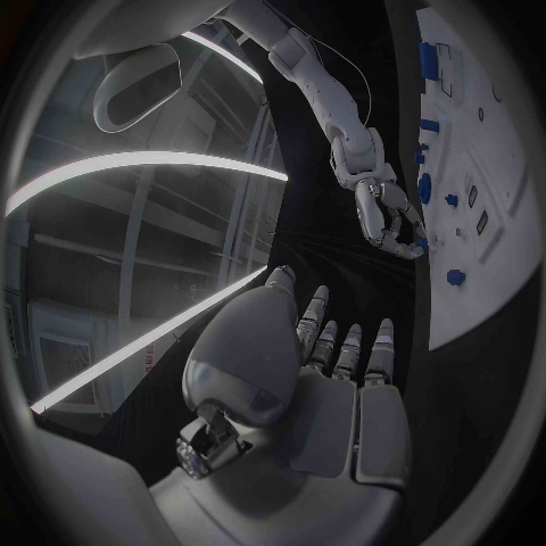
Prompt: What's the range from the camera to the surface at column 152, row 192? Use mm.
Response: The surface at column 152, row 192 sits about 1582 mm away.

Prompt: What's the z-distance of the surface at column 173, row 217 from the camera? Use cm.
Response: Estimated at 188.0 cm.

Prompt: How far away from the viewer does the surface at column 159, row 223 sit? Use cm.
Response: That's 172.5 cm.

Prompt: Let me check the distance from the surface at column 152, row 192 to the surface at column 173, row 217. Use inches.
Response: 16.4 in or so.

